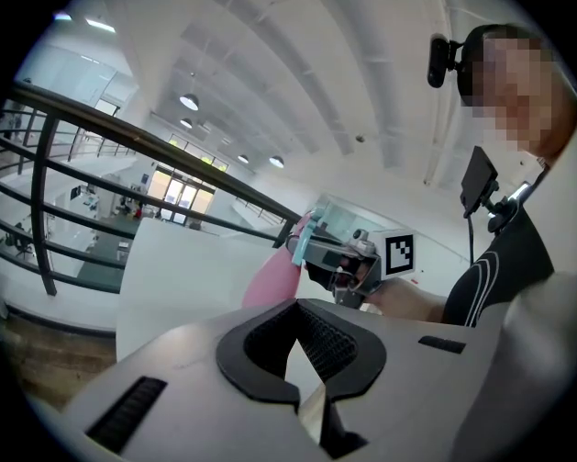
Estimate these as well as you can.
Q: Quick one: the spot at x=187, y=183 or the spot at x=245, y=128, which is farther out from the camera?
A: spot at x=187, y=183
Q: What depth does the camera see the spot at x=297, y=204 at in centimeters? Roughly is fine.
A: 544
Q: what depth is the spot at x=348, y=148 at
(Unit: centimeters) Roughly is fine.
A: 399
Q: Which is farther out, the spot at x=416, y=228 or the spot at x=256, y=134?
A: spot at x=256, y=134
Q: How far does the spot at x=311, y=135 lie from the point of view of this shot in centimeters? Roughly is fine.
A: 432
